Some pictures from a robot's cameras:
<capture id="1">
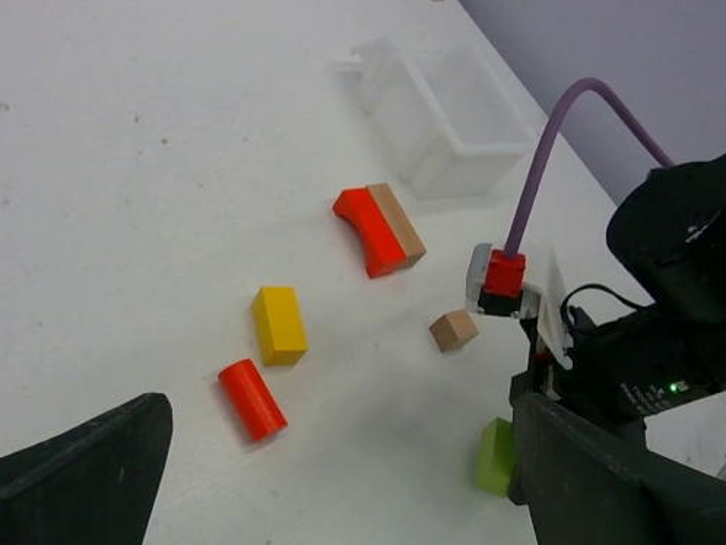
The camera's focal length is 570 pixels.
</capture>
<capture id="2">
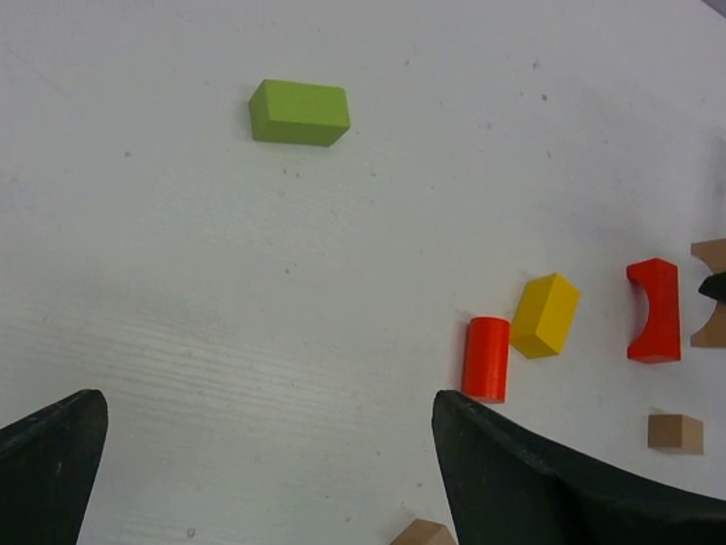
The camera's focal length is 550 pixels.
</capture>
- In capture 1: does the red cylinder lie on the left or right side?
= left
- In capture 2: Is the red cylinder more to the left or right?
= right
